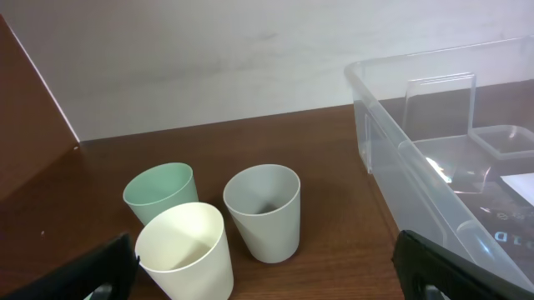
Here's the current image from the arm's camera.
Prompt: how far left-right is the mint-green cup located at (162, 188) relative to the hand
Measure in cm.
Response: Roughly 13.4 cm left.

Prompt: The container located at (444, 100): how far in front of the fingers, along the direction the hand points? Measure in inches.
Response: 12.5 in forward.

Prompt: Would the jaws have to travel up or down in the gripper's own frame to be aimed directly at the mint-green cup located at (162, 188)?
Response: The gripper should go down.

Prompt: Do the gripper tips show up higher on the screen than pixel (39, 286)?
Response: Yes.

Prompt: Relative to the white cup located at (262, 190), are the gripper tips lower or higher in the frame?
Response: In the frame, the gripper tips appear lower than the white cup located at (262, 190).

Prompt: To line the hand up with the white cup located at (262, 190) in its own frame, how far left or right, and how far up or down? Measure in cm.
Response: Shift 0.5 cm left and 10.5 cm down.

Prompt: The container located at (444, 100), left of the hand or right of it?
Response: My answer: right.

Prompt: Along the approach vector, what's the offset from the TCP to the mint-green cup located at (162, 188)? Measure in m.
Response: 0.218 m forward.

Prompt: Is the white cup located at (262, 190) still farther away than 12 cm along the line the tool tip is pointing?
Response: Yes.

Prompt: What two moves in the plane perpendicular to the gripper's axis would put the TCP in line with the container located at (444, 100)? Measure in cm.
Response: Move 26.1 cm right and 3.5 cm down.

